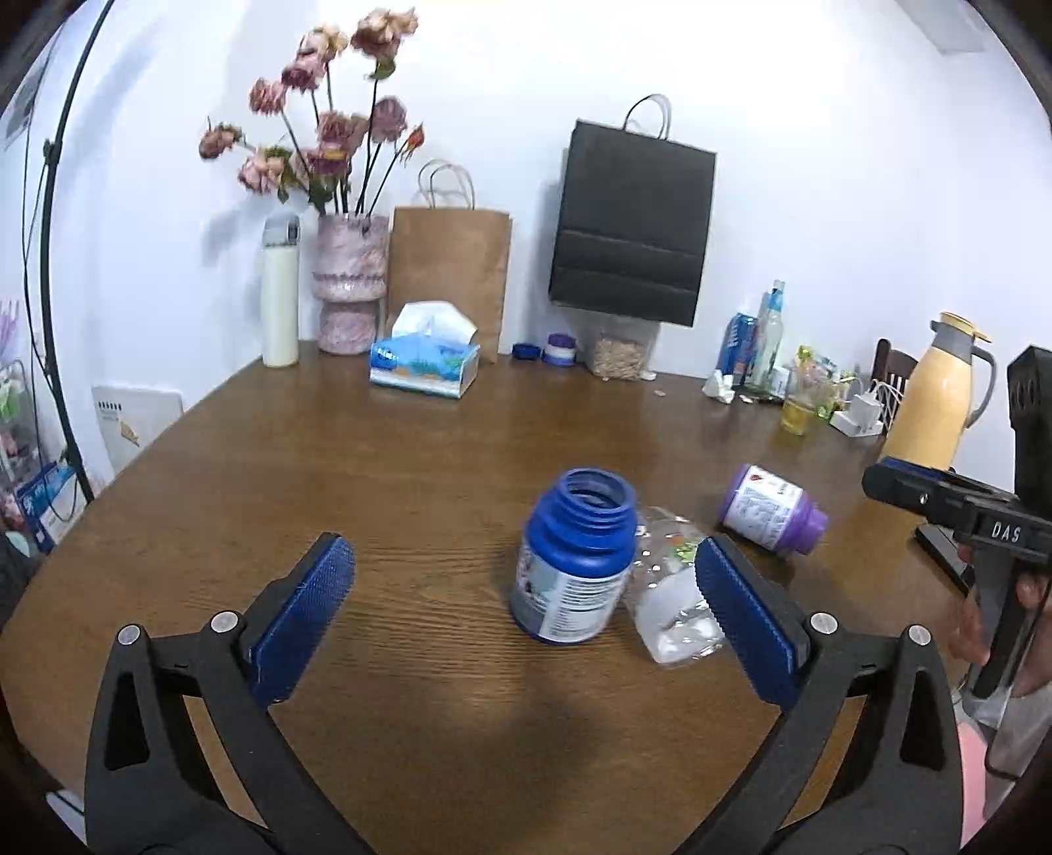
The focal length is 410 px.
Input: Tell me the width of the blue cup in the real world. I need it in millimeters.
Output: 59mm
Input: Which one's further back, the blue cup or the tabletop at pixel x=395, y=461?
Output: The tabletop
